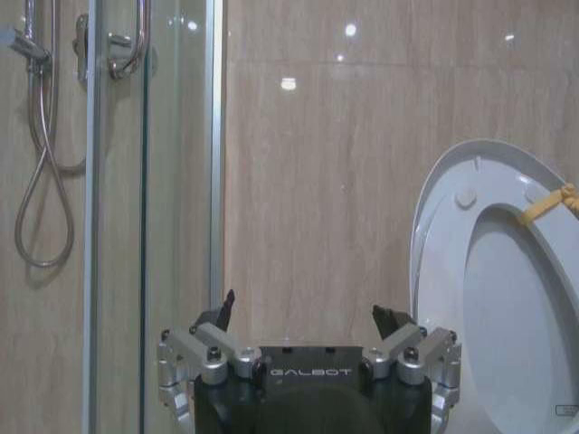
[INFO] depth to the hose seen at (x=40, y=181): 30.7in.
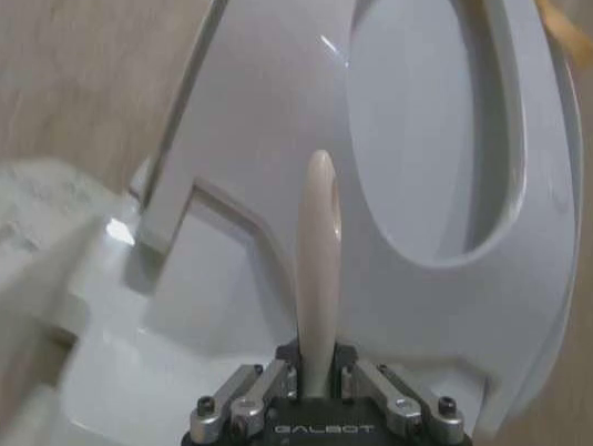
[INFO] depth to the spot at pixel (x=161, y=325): 11.1in.
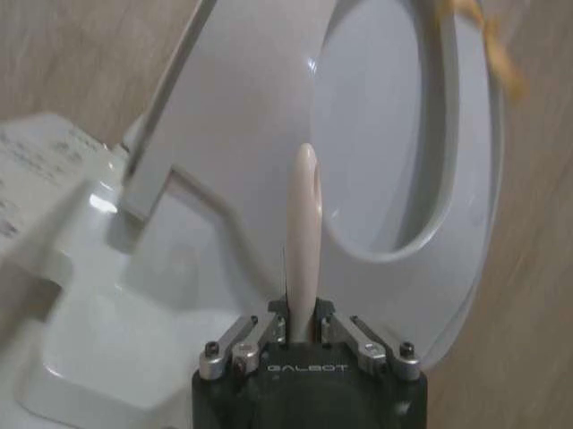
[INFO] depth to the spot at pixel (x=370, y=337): 5.5in.
